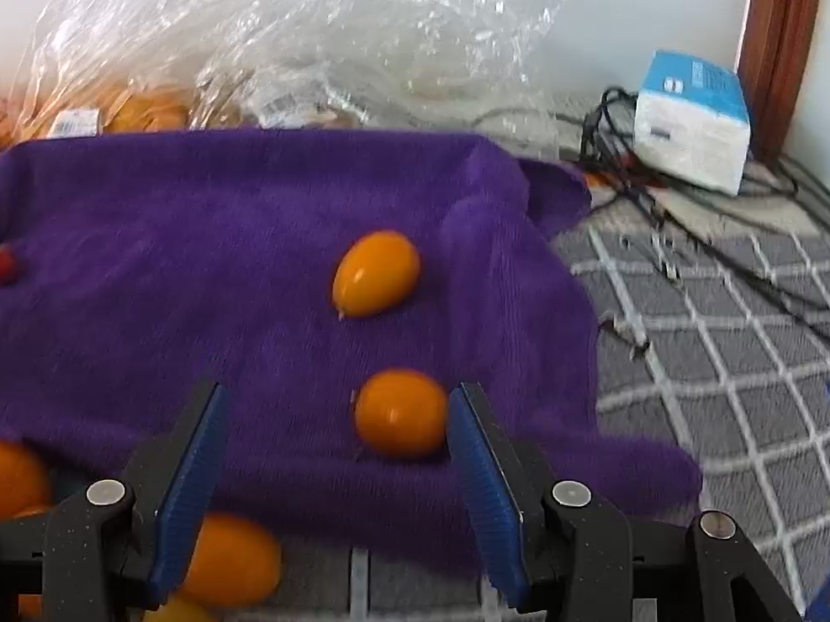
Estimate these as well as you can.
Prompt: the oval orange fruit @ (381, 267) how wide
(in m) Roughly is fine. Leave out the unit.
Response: 0.04

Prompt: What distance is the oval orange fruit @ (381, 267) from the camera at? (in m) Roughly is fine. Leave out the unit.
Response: 0.22

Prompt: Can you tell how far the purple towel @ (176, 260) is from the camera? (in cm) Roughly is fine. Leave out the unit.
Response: 27

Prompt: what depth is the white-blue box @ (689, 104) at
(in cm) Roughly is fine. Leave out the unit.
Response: 28

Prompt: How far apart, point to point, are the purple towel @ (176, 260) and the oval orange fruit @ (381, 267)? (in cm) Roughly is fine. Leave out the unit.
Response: 11

